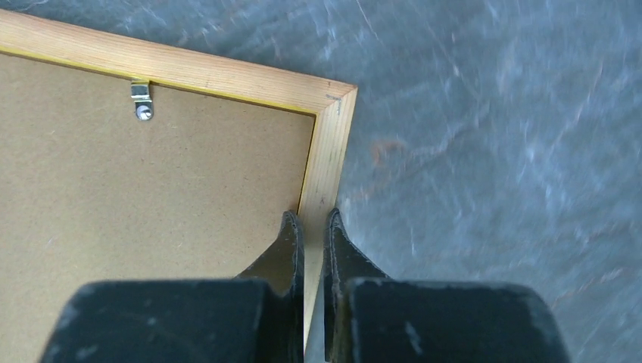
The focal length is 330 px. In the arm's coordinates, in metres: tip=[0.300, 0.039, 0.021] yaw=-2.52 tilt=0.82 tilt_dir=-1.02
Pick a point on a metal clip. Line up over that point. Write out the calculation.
Metal clip: at (141, 97)
Spot straight below the gripper: (314, 214)
Error right in the image ≈ -0.078 m
Error up in the image ≈ 0.055 m
Image right, in the arm's axes = (cos(yaw), sin(yaw)) = (cos(-2.52), sin(-2.52)) = (-0.813, -0.582)
Image up, in the arm's axes = (-sin(yaw), cos(yaw)) = (0.582, -0.813)
Move = error right × image right + error up × image up = -0.078 × (-0.813, -0.582) + 0.055 × (0.582, -0.813) = (0.095, 0.001) m
New position = tip + move = (0.300, 0.039) + (0.095, 0.001) = (0.395, 0.040) m
Length of the move = √(0.095² + 0.001²) = 0.095 m
Lined up before moving (within 0.02 m)? 0.095 ≥ 0.02, so no
